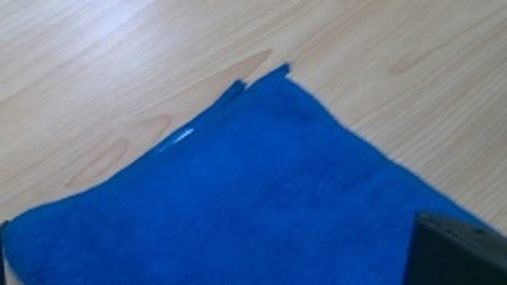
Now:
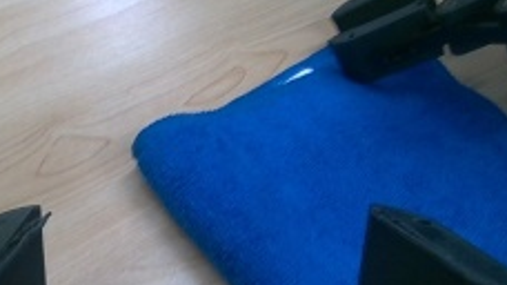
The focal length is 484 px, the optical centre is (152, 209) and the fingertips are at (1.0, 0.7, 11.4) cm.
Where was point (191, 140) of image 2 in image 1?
[49, 232]
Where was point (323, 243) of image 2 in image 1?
out of view
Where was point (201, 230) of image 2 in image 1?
out of view
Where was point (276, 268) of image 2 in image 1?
out of view
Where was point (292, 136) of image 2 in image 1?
[166, 207]
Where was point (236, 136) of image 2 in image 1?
[106, 216]
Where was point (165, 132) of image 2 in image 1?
[24, 227]
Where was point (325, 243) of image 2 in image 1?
out of view
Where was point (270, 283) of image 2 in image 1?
out of view
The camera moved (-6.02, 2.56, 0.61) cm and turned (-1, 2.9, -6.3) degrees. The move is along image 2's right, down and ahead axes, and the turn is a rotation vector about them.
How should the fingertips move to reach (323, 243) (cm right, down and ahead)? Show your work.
Match in image 1: out of view, so can't triangulate
Depth by eye ≈ 16.7 cm
Right of the camera = (x − centre x) × depth ÷ focal length = (323 − 152) × 16.7 ÷ 484 = 5.9 cm
Down from the camera = (y − centre y) × depth ÷ focal length = (243 − 209) × 16.7 ÷ 484 = 1.2 cm
Offset = (right, down, depth) − fingertips = (5.9, 1.2, 16.7) − (1.0, 0.7, 11.4) = (4.9, 0.5, 5.3) cm
Between the fingers? no
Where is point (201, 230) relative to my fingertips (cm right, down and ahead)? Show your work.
Match in image 1: out of view, so can't triangulate
Depth by eye ≈ 16.3 cm
Right of the camera = (x − centre x) × depth ÷ focal length = (201 − 152) × 16.3 ÷ 484 = 1.7 cm
Down from the camera = (y − centre y) × depth ÷ focal length = (230 − 209) × 16.3 ÷ 484 = 0.7 cm
Offset = (right, down, depth) − fingertips = (1.7, 0.7, 16.3) − (1.0, 0.7, 11.4) = (0.7, 0.0, 4.9) cm
Between the fingers? no
